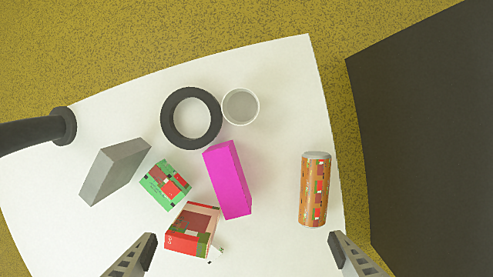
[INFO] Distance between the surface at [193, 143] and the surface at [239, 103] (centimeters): 10.7
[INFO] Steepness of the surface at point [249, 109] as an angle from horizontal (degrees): 0
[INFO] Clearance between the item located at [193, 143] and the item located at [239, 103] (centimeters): 0.8
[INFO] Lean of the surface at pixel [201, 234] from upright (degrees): 0
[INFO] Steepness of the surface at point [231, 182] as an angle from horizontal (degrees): 0
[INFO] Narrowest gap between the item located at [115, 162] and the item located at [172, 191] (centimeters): 2.6
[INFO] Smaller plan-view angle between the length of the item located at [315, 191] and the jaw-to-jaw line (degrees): 90
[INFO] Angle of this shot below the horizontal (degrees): 82
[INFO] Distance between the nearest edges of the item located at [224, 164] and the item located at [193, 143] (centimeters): 0.5
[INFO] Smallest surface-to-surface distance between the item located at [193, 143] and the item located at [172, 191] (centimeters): 4.2
